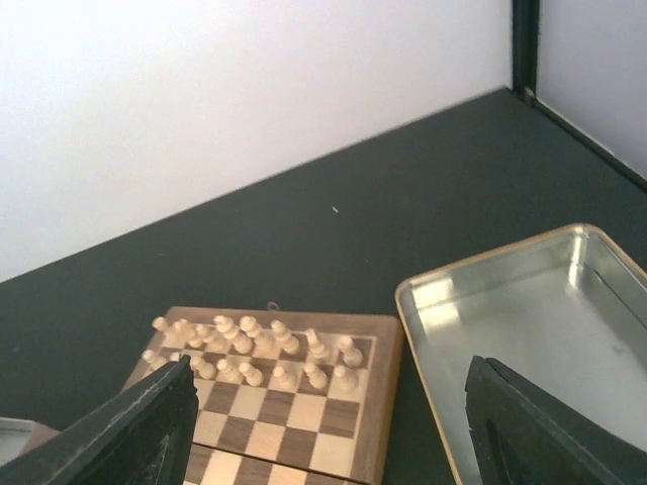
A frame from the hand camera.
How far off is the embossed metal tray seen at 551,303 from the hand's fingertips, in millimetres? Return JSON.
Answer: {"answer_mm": 335}
